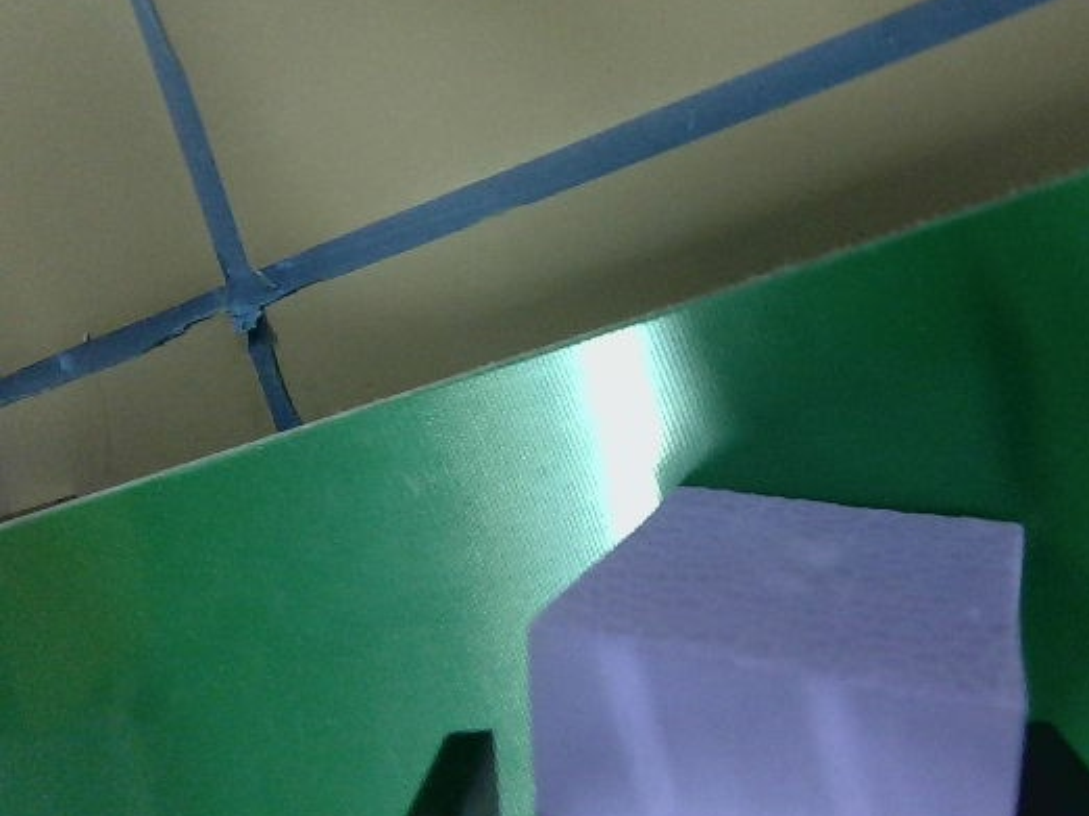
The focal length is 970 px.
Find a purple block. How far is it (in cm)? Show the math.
Location: (785, 704)
Edges: (530, 700), (1027, 700)
Size in the image = 1027 - 530 = 497 px
True size ~ 6.6 cm
Distance = focal length * true size / size in the image = 970 * 6.6 / 497 = 12.9 cm
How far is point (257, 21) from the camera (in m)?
0.266
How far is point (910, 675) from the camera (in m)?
0.120
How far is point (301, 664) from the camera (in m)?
0.212
